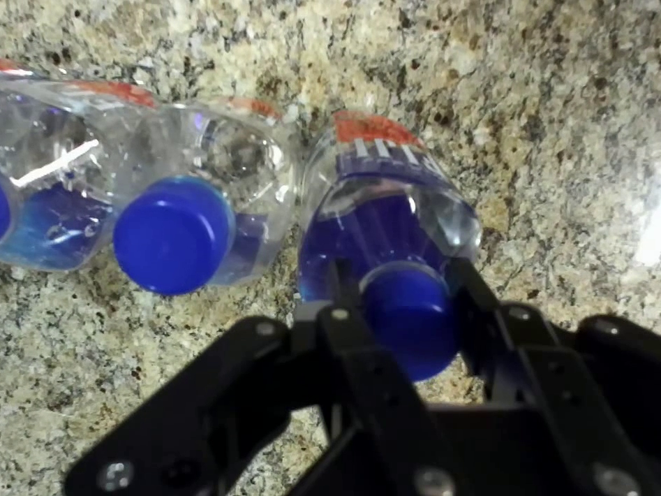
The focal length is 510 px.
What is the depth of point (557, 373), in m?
0.10
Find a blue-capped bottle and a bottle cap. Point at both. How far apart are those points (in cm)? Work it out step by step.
Blue-capped bottle: at (389, 219), depth ≈ 17.2 cm
Bottle cap: at (408, 313), depth ≈ 14.2 cm
Gap in the image plane ≈ 2.8 cm
Depth gap = 17.2 - 14.2 = 3.0 cm
Straight-line distance = sqrt(gap in the image plane^2 + depth gap^2) = sqrt(2.8^2 + 3.0^2) = 4.1 cm
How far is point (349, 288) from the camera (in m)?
0.15
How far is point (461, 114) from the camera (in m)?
0.30
